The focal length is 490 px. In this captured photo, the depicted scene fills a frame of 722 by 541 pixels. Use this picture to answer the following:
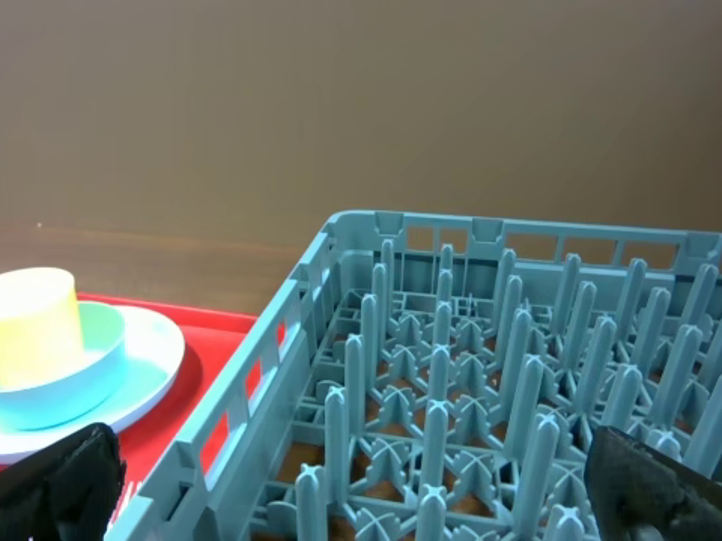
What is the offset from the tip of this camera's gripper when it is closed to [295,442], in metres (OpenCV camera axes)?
(-0.044, 0.085, 0.244)

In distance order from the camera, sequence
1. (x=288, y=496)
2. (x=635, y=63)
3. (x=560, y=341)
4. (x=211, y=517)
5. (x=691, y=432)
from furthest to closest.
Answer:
1. (x=635, y=63)
2. (x=560, y=341)
3. (x=691, y=432)
4. (x=288, y=496)
5. (x=211, y=517)

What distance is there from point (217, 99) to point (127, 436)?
419 mm

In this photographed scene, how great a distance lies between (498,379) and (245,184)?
1.349 ft

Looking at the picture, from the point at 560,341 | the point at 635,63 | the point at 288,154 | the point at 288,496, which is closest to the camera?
the point at 288,496

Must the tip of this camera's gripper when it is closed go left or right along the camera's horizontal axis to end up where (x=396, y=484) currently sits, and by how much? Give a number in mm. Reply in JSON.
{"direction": "right", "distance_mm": 23}

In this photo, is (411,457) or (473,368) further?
(473,368)

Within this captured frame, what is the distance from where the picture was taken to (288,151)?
2.000 ft

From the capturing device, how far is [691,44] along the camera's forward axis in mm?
487

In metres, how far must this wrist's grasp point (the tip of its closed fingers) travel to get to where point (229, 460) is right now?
0.175

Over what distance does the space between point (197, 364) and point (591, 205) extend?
0.464m

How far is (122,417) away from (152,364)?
7.5cm

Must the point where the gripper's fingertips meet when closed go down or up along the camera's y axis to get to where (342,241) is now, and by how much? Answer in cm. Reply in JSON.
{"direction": "up", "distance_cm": 6.3}

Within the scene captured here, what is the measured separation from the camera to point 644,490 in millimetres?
77

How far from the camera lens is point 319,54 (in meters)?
0.555

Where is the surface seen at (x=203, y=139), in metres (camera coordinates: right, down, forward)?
(-0.203, -0.170, 0.624)

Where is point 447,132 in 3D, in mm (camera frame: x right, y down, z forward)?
(100, -159, 565)

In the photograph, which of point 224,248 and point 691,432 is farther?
point 224,248

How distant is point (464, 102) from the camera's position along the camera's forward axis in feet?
1.798

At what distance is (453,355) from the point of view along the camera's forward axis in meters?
0.417

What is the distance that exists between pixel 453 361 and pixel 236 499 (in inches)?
8.49

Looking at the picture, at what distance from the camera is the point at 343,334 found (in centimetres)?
44.6

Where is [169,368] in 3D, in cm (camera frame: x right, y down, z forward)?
(-15.4, 7.9, 38.7)

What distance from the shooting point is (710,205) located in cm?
54.8

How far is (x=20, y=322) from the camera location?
1.040 ft

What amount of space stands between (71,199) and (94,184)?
0.050 metres

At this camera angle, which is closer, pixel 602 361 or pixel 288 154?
pixel 602 361
